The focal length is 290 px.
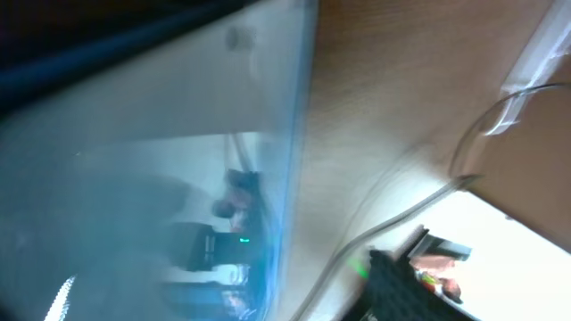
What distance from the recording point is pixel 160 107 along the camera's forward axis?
2.68 inches

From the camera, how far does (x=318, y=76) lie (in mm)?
98

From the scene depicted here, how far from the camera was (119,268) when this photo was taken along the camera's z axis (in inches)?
3.33

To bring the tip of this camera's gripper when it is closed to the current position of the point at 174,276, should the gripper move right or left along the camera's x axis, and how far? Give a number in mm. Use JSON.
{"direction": "left", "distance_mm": 38}

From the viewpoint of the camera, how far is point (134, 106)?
6.4cm

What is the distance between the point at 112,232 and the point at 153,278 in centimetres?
2.7

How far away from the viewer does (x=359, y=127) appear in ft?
0.46

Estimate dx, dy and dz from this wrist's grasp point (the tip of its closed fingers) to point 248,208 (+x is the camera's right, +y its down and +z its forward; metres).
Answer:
(-0.014, -0.016, 0.017)

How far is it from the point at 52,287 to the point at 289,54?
0.09 m

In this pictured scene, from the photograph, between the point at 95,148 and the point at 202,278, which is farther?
the point at 202,278

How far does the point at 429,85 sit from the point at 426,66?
24mm

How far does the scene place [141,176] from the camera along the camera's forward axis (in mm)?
75

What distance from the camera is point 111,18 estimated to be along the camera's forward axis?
0.05 meters

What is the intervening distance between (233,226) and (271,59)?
0.06 m

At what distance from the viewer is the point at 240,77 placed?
0.257 ft

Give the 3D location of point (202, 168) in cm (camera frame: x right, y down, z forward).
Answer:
(-2.5, 0.2, 8.7)

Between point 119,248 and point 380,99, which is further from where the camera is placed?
point 380,99

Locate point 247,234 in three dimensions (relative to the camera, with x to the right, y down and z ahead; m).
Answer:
(-0.016, 0.031, 0.122)

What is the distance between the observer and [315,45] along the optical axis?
3.53 inches

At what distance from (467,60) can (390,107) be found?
94mm

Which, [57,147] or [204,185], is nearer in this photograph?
[57,147]

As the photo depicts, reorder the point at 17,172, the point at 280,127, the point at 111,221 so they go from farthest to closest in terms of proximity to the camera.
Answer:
the point at 280,127 > the point at 111,221 > the point at 17,172

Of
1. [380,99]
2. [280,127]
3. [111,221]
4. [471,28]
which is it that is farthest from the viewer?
[471,28]

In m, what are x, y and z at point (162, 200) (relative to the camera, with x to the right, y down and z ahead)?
(-0.035, 0.011, 0.083)

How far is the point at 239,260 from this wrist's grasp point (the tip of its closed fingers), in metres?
0.04

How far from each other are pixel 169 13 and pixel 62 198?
0.05 metres

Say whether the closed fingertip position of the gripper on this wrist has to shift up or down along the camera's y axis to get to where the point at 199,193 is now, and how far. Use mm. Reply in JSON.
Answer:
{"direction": "up", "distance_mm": 24}
